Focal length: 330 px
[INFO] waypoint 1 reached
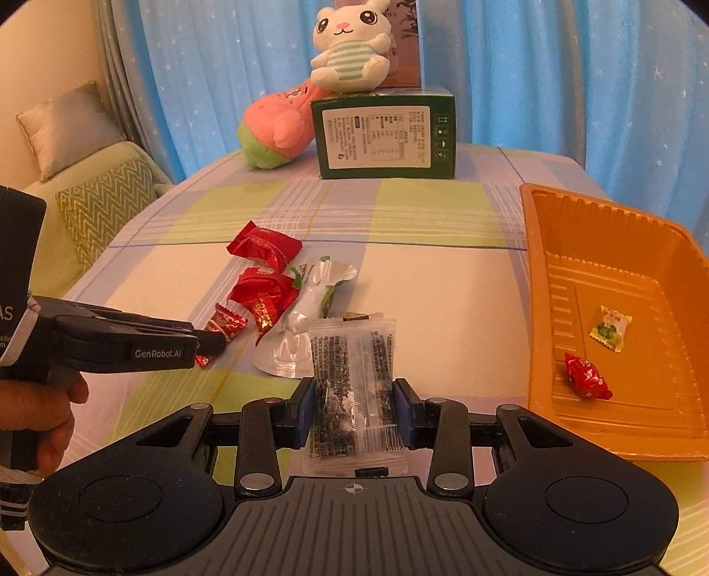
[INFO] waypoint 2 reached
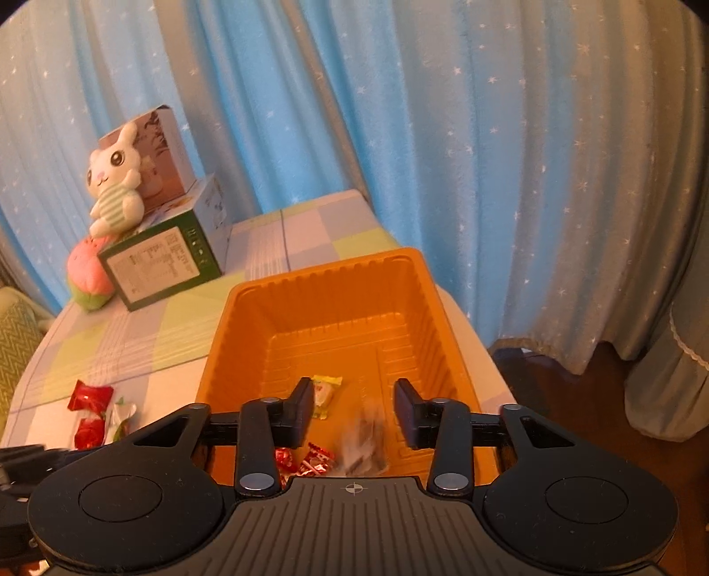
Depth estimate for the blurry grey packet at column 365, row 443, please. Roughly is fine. 10 inches
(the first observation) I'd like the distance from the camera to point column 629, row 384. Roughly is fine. 7 inches
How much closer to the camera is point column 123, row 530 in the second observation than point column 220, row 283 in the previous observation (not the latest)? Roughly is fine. 11 inches
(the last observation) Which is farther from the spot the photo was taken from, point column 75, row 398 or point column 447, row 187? Point column 447, row 187
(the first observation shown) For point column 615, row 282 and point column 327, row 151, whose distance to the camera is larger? Point column 327, row 151
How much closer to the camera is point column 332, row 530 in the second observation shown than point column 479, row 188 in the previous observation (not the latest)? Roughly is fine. 15 inches
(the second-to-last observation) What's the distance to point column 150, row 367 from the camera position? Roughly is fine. 6 inches
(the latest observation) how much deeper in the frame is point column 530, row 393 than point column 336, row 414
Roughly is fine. 30 inches
